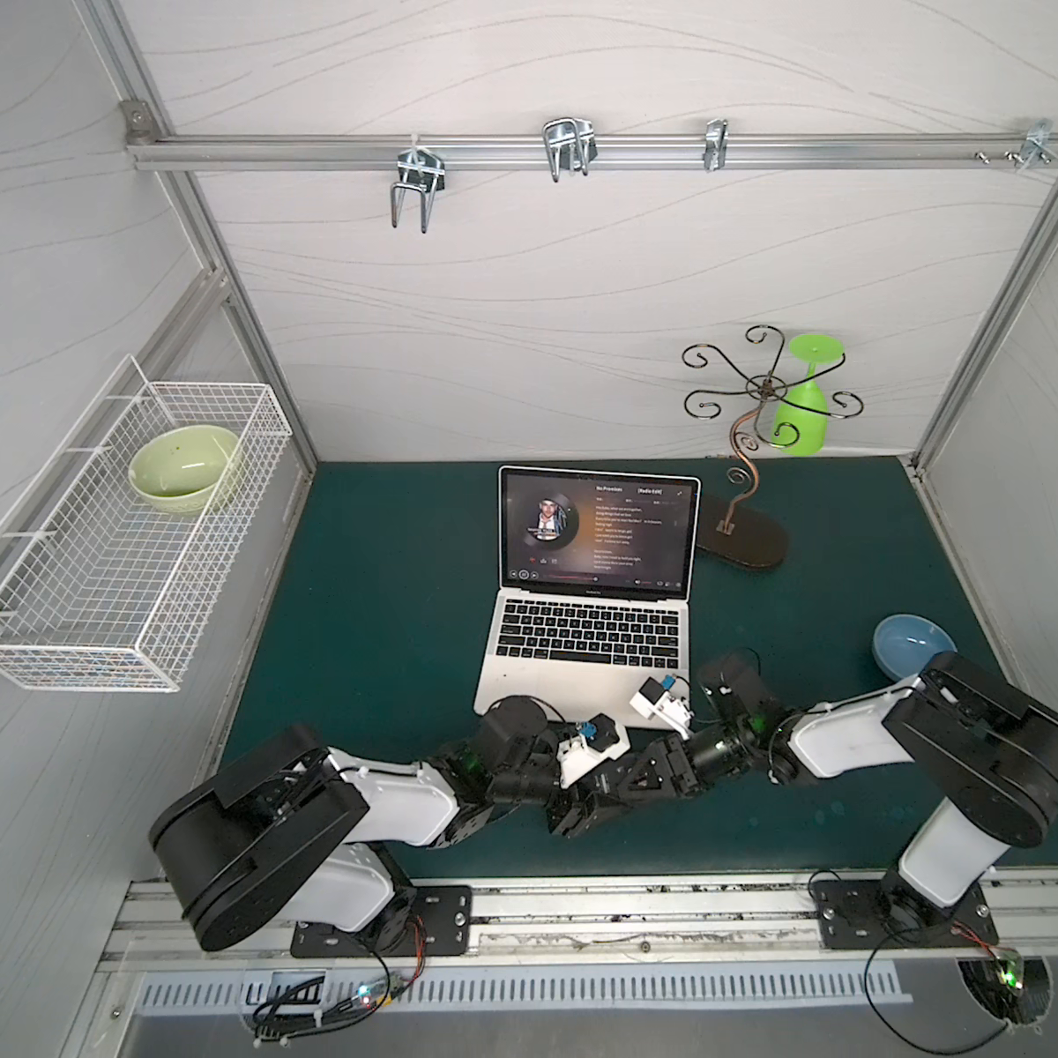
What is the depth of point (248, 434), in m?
0.724
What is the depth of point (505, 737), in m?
0.672
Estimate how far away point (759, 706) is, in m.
0.741
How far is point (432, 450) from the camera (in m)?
1.252
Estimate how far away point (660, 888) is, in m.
0.788
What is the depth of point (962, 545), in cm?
117.3
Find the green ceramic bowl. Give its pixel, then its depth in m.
(177, 471), 0.748 m
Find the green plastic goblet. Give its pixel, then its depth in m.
(800, 409), 0.861 m
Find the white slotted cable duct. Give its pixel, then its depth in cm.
(614, 987), 71.6 cm
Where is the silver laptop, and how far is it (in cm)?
(594, 609), 101.9 cm
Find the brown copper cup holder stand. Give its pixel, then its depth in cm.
(771, 391), 88.7 cm
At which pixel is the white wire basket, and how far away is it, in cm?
(160, 498), 67.1 cm
